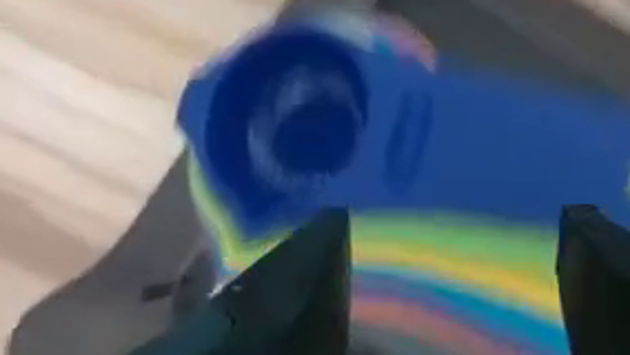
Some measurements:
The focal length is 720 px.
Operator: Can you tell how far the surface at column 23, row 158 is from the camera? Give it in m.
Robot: 0.312
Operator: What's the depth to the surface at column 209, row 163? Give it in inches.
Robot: 8.1
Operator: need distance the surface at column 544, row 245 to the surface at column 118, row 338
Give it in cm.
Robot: 18.5
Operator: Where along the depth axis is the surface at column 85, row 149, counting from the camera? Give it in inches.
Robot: 12.0
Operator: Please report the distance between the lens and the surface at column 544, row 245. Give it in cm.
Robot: 17.6
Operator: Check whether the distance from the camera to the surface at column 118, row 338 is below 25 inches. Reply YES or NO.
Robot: YES.
